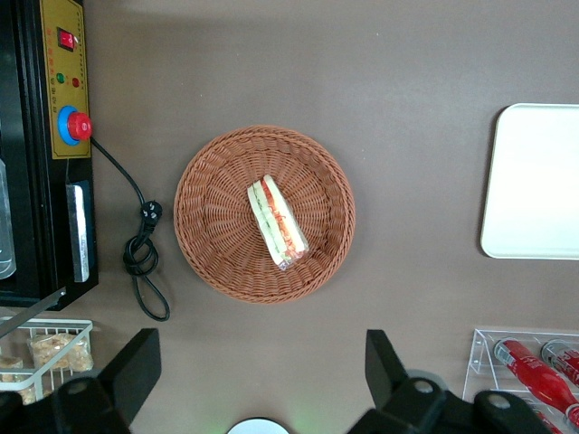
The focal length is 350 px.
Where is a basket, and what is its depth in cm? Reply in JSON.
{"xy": [222, 244], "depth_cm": 62.1}
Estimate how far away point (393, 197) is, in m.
0.61
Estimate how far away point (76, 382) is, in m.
0.10
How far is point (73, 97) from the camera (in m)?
0.53
